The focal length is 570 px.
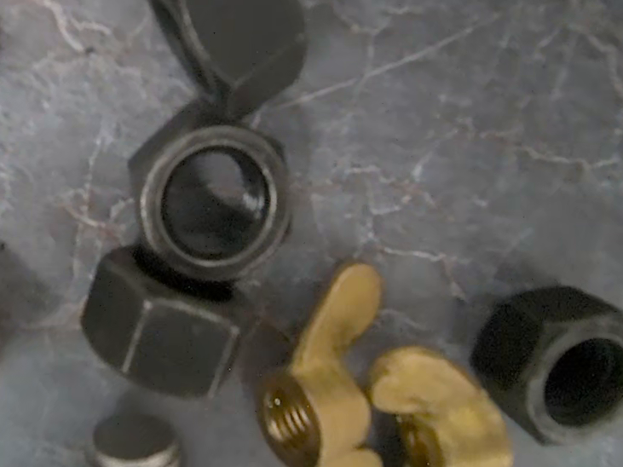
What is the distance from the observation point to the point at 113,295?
0.071 metres

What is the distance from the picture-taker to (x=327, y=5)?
0.291 feet

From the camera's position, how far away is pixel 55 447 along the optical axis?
0.089 m

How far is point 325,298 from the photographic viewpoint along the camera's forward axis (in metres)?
0.094

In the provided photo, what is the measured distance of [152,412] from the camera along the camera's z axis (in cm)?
9.4

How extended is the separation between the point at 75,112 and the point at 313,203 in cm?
3.9

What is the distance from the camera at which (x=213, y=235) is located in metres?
0.085

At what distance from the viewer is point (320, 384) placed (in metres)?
0.090

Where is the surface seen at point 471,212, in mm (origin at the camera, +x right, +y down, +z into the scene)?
(24, -3, 107)

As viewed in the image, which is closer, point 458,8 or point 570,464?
point 458,8

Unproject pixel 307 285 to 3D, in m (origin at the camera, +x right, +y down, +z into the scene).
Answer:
(-0.001, 0.008, 0.099)

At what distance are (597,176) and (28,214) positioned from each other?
92mm

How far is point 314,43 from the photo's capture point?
89mm

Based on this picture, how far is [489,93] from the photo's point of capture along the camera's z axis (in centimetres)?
10.2

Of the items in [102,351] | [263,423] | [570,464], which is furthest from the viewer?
[570,464]

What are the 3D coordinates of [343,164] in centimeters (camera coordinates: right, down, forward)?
(0.4, -1.0, 9.6)

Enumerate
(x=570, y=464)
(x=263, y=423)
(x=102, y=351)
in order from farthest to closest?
1. (x=570, y=464)
2. (x=263, y=423)
3. (x=102, y=351)

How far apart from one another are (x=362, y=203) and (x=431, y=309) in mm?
23

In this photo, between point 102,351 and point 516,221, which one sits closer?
point 102,351

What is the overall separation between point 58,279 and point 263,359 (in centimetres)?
3.7

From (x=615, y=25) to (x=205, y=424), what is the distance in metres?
0.087

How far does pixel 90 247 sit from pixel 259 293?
2.9 centimetres
